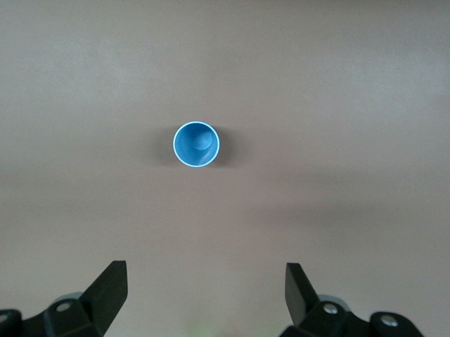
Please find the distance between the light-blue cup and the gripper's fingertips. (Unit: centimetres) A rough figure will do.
41 cm.
